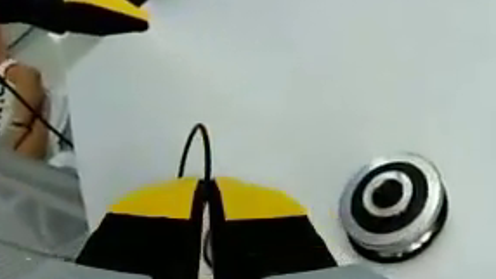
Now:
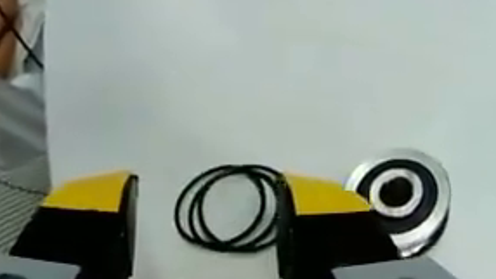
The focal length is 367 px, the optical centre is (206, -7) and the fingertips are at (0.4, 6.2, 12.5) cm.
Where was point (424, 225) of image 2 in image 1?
[415, 223]
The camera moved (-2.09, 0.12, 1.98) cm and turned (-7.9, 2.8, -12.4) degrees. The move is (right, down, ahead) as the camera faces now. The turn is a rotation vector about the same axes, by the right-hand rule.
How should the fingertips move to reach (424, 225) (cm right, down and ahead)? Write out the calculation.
Match in image 1: (415, 223)
Lens distortion: too large to triangulate
Depth ≈ 8.9 cm
Right of the camera ≈ 7.3 cm
Down from the camera ≈ 7.8 cm
Offset = (right, down, depth) - fingertips = (7.3, 7.8, 8.9) - (0.4, 6.2, 12.5) = (6.9, 1.6, -3.6) cm
Is that point where the fingertips would close? no
